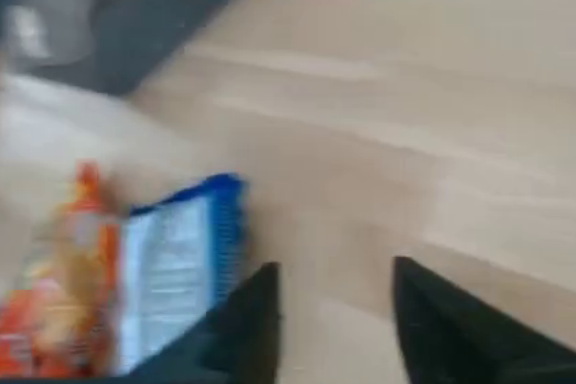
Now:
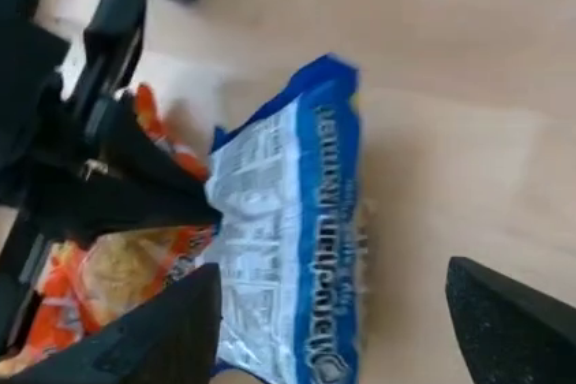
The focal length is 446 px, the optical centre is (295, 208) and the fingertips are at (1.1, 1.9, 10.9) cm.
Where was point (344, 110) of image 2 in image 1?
[234, 209]
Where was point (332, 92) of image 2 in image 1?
[228, 197]
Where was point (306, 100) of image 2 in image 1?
[210, 199]
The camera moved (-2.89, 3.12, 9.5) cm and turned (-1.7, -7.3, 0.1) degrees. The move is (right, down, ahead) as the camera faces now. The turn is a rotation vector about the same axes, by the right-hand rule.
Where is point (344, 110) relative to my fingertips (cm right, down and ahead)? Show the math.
In image 1: (234, 209)
Lens distortion: small
With the camera's turn undone = (234, 209) rotated by (1.7, 7.3, -0.1) degrees = (291, 196)
Parallax in y = 196 - 110 = 86 px
Pixels from centre = 196 - 208 = -12 px
Depth = (focal length × move down - pixels from centre × move ahead) / parallax = (446 × 3.12 - (-12) × 9.5) / 86 = (1391.52 - (-114)) / 86 = 1505.52 / 86 = 17.5 cm
Right of the camera = (x - centre x) × depth / focal length = (344 - 295) × 17.5 / 446 = 1.9 cm
Down from the camera = (y - centre y) × depth / focal length = (110 - 208) × 17.5 / 446 = -3.8 cm
Offset = (right, down, depth) - fingertips = (1.9, -3.8, 17.5) - (1.1, 1.9, 10.9) = (0.8, -5.7, 6.6) cm
Is that point where the fingertips would close? no
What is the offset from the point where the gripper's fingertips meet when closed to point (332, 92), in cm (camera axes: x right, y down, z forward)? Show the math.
In image 1: (228, 197)
Lens distortion: small
With the camera's turn undone = (228, 197) rotated by (1.7, 7.3, -0.1) degrees = (285, 184)
Parallax in y = 184 - 92 = 92 px
Pixels from centre = 184 - 208 = -24 px
Depth = (focal length × move down - pixels from centre × move ahead) / parallax = (446 × 3.12 - (-24) × 9.5) / 92 = (1391.52 - (-228)) / 92 = 1619.52 / 92 = 17.6 cm
Right of the camera = (x - centre x) × depth / focal length = (332 - 295) × 17.6 / 446 = 1.5 cm
Down from the camera = (y - centre y) × depth / focal length = (92 - 208) × 17.6 / 446 = -4.6 cm
Offset = (right, down, depth) - fingertips = (1.5, -4.6, 17.6) - (1.1, 1.9, 10.9) = (0.4, -6.5, 6.7) cm
Is that point where the fingertips would close? no
